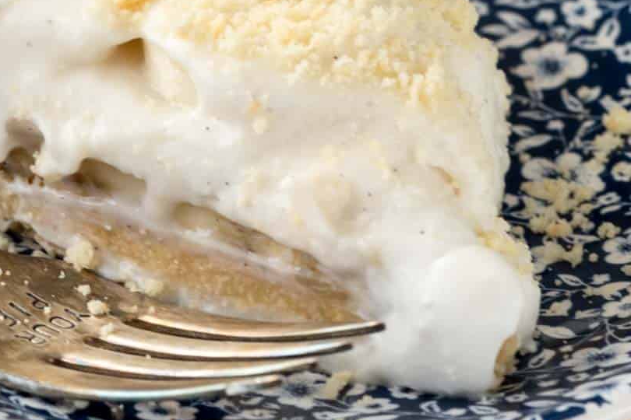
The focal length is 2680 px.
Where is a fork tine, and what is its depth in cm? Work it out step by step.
Location: (177, 368)
Opposite edges: (57, 359), (348, 348)
Span in pixels = √((348 − 57)² + (359 − 348)²) = 291 px
True span ≈ 3.5 cm
Distance from the camera = focal length × true span ÷ span in pixels = 2680 × 3.5 ÷ 291 = 32.2 cm
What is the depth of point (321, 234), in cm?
33.2
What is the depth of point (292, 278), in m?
0.343
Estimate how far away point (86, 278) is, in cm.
34.8
